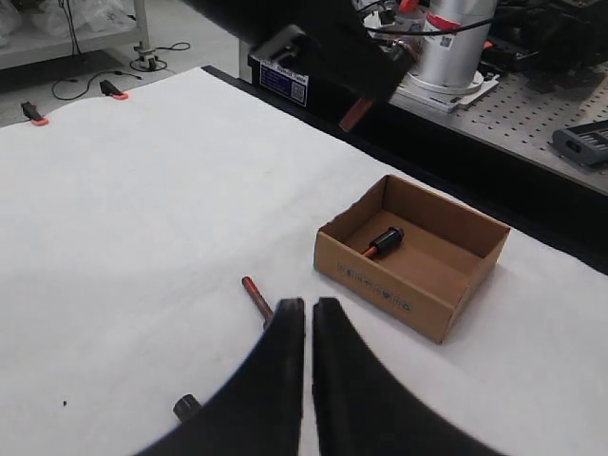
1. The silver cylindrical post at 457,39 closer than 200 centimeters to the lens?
yes
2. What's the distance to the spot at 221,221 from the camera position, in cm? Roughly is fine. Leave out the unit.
55
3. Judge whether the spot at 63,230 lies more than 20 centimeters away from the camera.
yes
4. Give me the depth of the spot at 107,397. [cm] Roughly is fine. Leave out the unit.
37
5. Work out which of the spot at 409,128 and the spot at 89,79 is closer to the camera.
spot at 409,128
